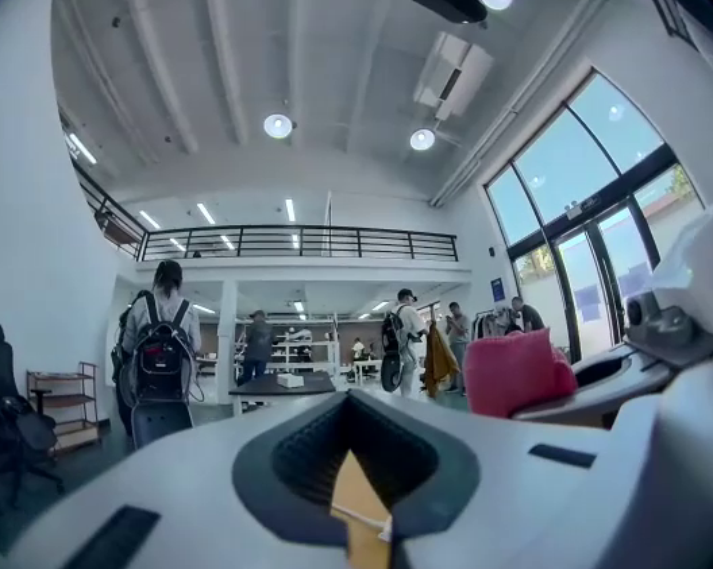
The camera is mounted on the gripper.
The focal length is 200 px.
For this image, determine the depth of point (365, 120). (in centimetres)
394.2 cm.
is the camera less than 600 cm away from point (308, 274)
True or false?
True.
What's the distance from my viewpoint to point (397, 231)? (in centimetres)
464.8 cm.
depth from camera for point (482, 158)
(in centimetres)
393.1 cm.
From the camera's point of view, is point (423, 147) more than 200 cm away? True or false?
True.
